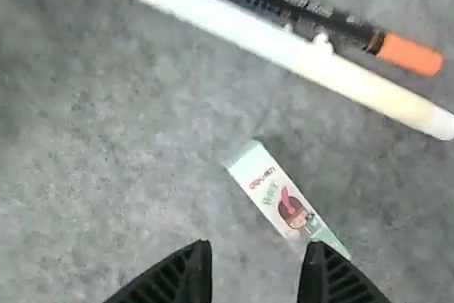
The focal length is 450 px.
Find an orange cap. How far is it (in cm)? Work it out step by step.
Position in the image: (398, 51)
Edge pixels: (406, 68), (416, 44)
Span in pixels = √((416 - 406)² + (68 - 44)²) = 26 px
Real span ≈ 1.0 cm
Distance from the camera = focal length · real span / span in pixels = 450 · 1.0 / 26 = 17.3 cm
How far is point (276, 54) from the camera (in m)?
0.173
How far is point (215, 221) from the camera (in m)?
0.184
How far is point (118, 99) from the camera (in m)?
0.174
